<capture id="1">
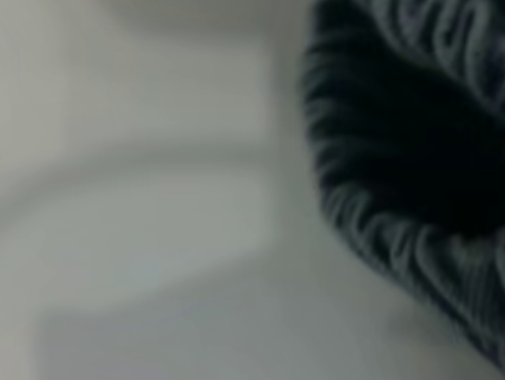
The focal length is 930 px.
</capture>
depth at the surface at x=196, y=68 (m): 0.18
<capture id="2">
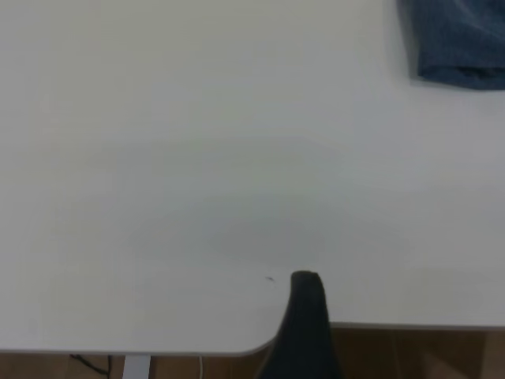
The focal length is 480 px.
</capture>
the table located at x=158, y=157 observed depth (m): 0.45
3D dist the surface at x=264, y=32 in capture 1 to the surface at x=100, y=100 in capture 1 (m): 0.03
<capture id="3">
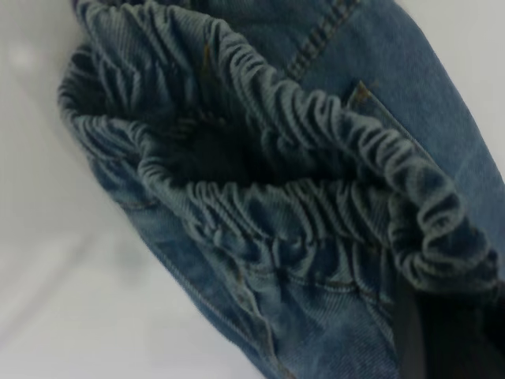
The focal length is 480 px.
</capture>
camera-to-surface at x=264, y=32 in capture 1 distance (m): 0.18
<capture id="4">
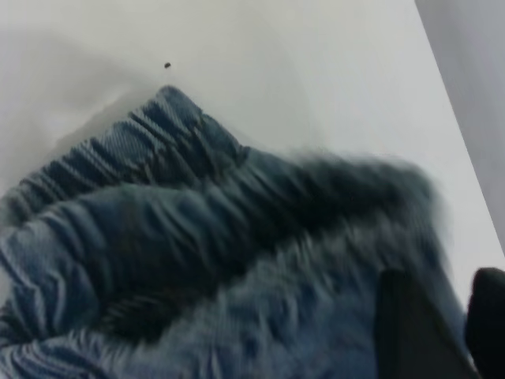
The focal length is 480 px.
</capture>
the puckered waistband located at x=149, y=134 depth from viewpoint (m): 0.21
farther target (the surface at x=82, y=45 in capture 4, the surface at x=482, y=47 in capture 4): surface at x=482, y=47 in capture 4
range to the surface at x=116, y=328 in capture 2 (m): 0.36
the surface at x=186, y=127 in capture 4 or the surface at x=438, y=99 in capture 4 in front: surface at x=186, y=127 in capture 4
